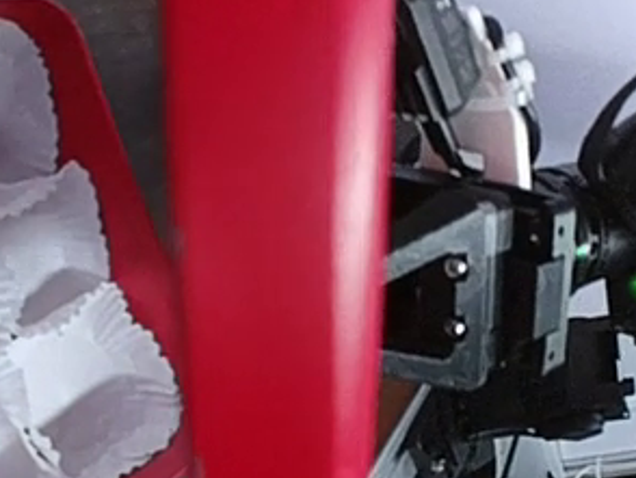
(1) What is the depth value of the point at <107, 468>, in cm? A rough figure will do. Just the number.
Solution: 26
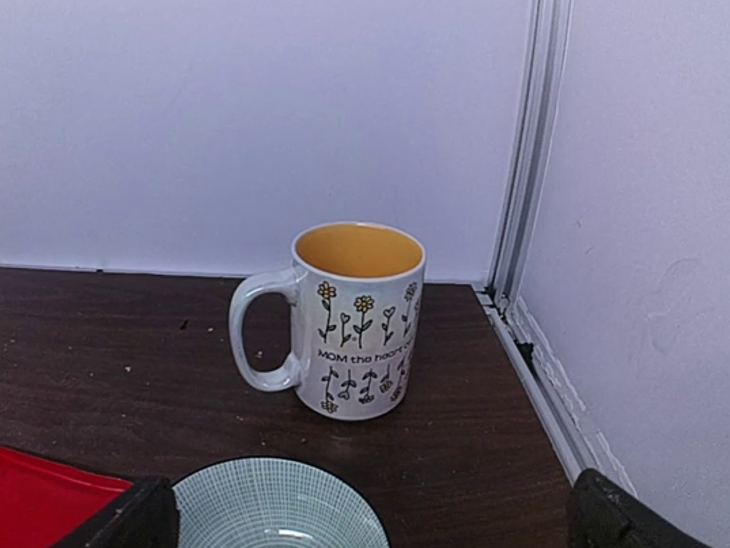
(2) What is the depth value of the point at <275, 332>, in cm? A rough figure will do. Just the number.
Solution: 41
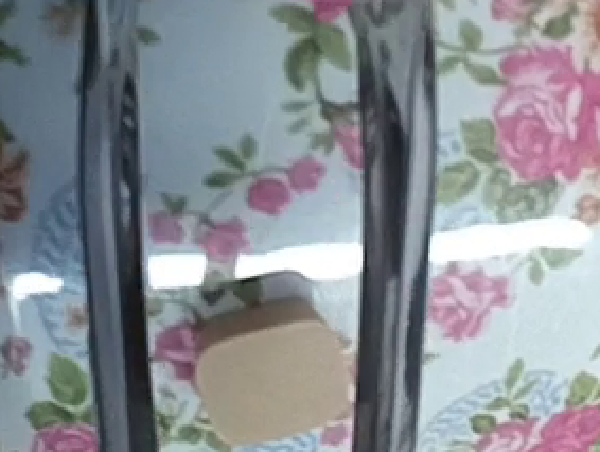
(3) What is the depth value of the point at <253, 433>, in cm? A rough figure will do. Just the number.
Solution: 13
